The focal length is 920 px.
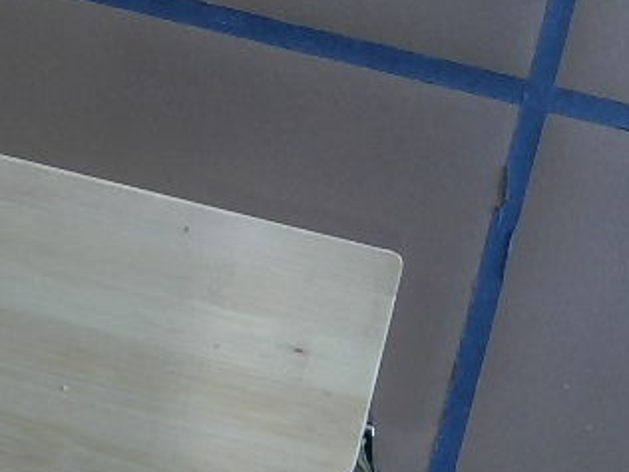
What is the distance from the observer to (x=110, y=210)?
343 millimetres

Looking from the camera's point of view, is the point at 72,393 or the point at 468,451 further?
the point at 468,451

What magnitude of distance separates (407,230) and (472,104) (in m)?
0.06

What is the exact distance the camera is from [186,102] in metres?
0.35

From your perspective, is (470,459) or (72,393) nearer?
(72,393)

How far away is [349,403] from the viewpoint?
1.151 ft

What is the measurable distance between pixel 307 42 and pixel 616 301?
0.508 ft

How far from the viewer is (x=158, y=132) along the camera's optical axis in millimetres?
353

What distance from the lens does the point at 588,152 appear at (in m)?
0.36

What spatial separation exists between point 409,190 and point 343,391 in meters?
0.08

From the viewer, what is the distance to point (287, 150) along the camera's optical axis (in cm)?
35.7

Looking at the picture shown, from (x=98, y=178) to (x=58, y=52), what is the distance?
0.05 m

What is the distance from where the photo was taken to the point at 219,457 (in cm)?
34.8

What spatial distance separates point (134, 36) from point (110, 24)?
0.01 metres

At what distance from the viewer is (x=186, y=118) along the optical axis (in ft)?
1.16

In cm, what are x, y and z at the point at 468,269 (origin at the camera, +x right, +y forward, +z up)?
(5.9, 36.3, -1.3)

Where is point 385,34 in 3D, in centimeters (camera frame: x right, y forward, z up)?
(2.7, 35.8, 7.8)

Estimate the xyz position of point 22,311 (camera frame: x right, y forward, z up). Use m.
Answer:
(-0.110, 0.341, -0.029)

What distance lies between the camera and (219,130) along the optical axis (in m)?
0.35

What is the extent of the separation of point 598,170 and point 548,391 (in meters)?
0.09
